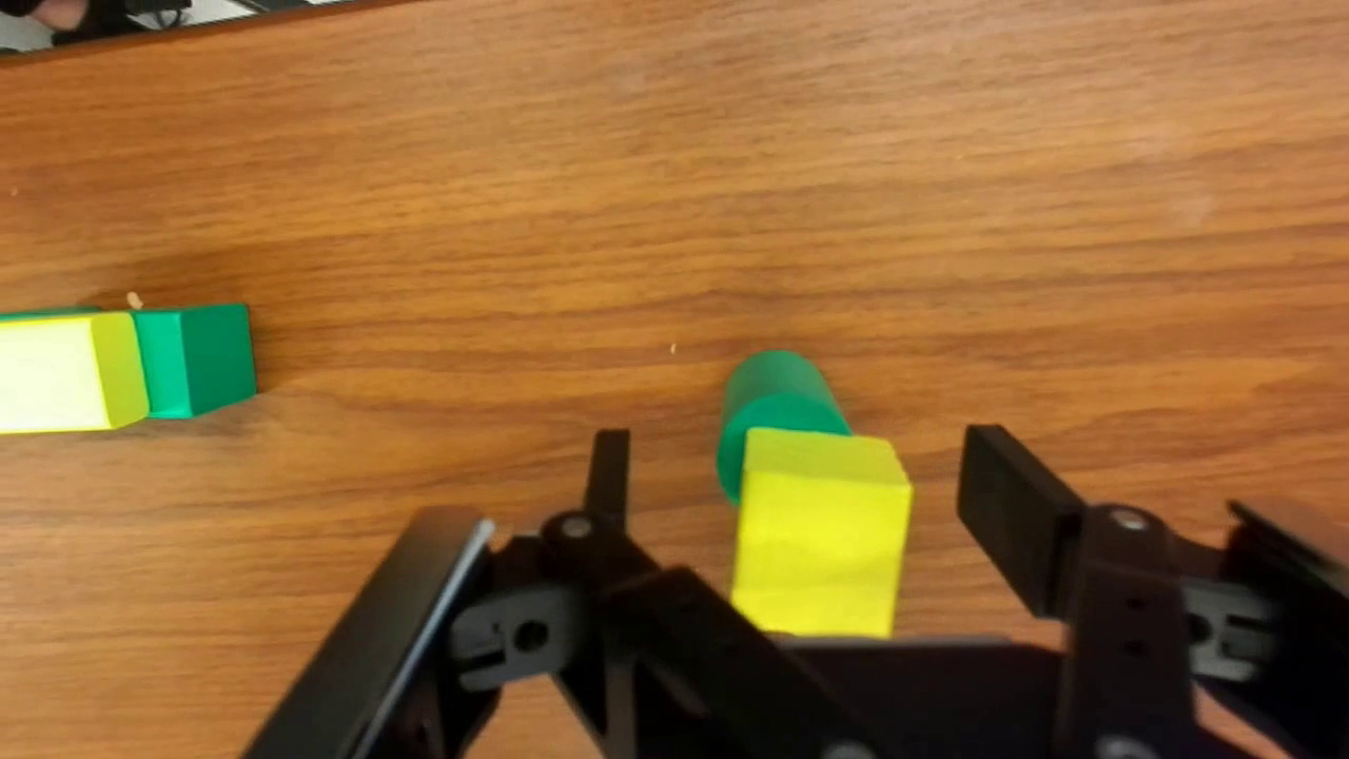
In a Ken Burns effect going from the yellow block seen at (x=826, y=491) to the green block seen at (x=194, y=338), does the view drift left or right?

Left.

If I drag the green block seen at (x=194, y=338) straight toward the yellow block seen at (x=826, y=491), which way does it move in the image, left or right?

Right.

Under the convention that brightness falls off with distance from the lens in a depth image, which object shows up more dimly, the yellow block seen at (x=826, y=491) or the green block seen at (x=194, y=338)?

The green block.

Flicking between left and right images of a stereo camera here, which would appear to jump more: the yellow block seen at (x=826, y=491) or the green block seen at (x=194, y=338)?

The yellow block.

